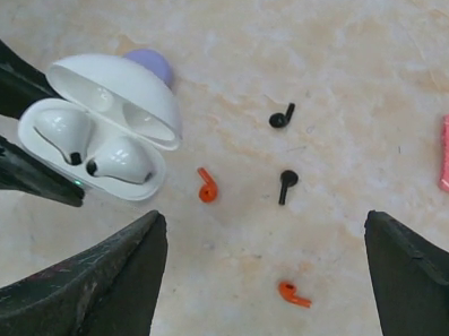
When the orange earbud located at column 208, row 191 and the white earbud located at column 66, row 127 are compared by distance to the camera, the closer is the white earbud.
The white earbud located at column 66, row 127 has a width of 16 millimeters.
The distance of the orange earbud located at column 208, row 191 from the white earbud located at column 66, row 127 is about 254 millimeters.
